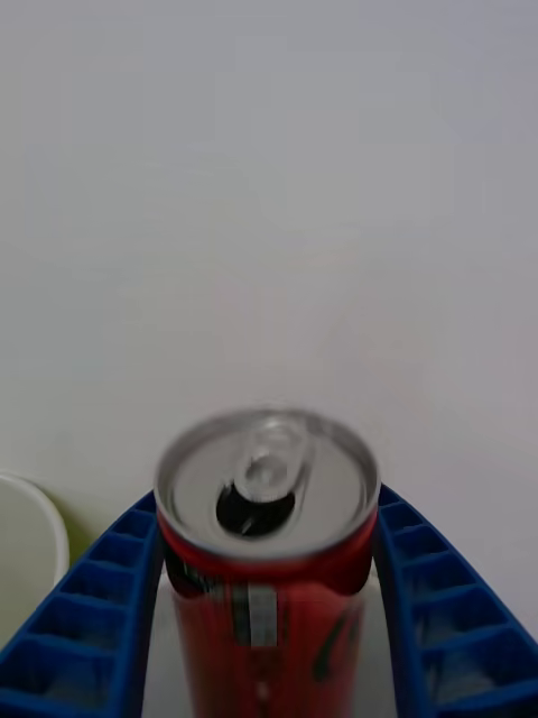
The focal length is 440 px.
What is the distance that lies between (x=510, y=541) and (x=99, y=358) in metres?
0.224

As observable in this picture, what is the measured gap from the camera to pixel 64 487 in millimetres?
265

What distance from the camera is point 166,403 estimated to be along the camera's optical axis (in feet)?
0.761

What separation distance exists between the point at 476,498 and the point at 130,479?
18.3cm

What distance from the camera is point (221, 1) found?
0.658 ft

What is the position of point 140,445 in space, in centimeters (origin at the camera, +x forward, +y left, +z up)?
(24.2, 6.8, -4.6)

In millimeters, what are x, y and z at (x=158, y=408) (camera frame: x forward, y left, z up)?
(234, 56, -25)

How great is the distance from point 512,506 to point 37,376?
251mm

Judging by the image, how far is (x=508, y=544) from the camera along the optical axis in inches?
8.24

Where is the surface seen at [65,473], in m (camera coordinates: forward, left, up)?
(0.260, 0.118, -0.066)

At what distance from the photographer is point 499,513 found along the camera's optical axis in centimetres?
20.8

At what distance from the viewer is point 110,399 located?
237mm

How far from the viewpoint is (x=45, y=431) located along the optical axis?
25.2 cm

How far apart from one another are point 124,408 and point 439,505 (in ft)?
0.550

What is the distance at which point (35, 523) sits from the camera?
0.846 ft

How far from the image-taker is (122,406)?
9.33 inches
